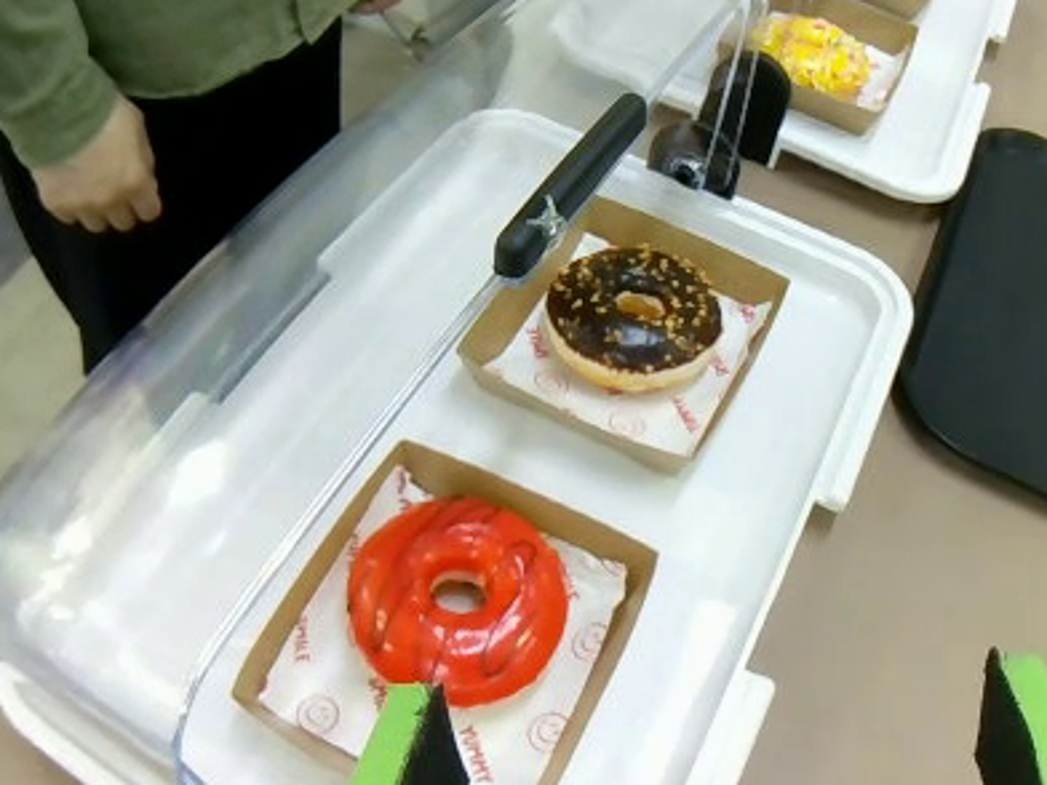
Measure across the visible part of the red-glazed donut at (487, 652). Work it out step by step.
Real size: about 9.5 cm
Opposite edges: (353, 560), (558, 637)
Size in the image = sqrt((558 - 353)^2 + (637 - 560)^2) = 219 px
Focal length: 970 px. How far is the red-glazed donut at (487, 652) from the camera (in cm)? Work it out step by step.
Depth = focal length * real size / size in the image = 970 * 9.5 / 219 = 42.1 cm
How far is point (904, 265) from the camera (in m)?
0.611
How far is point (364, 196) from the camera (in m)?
0.518
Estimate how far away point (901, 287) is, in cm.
56.4
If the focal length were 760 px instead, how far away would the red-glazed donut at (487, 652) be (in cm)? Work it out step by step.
Depth = focal length * real size / size in the image = 760 * 9.5 / 219 = 33.0 cm
